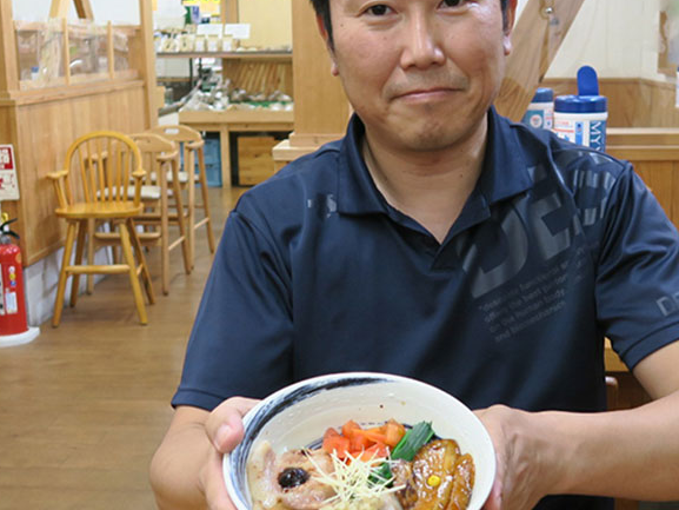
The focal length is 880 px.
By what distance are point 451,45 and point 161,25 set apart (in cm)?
902

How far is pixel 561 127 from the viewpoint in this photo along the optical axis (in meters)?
2.19

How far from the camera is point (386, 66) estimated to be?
1044mm

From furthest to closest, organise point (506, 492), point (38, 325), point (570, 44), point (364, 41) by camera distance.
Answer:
point (38, 325), point (570, 44), point (364, 41), point (506, 492)

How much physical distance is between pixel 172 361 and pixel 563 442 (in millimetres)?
3362

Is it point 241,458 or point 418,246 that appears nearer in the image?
point 241,458

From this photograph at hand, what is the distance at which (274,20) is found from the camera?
8491mm

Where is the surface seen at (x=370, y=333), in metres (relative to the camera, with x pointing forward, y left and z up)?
(1.16, -0.04, -0.10)

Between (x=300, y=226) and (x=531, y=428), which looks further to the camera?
(x=300, y=226)

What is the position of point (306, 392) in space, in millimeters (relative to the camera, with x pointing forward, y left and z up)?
(848, 31, -131)

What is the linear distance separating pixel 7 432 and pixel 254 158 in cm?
518

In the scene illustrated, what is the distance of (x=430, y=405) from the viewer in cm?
82

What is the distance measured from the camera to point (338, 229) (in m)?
1.17

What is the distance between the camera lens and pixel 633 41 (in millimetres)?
2461

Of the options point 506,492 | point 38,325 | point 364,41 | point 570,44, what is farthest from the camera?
point 38,325

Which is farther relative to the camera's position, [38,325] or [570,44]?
[38,325]

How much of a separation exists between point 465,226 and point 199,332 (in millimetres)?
366

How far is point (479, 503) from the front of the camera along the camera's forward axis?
69 centimetres

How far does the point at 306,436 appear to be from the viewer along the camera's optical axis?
0.86m

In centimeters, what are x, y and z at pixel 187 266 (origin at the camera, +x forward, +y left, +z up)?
(566, 96, -7)

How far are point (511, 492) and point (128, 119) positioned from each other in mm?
6113

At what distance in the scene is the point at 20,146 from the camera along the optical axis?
468 cm

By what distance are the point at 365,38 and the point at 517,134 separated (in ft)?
1.01
